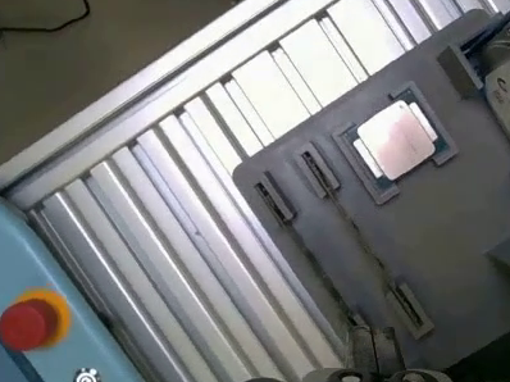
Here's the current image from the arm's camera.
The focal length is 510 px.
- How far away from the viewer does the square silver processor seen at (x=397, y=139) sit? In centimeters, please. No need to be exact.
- 33cm
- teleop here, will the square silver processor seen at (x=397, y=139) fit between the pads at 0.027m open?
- No
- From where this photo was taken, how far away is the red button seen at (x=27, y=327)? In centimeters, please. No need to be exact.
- 29cm
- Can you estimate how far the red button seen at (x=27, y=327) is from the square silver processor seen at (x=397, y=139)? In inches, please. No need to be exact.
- 10in
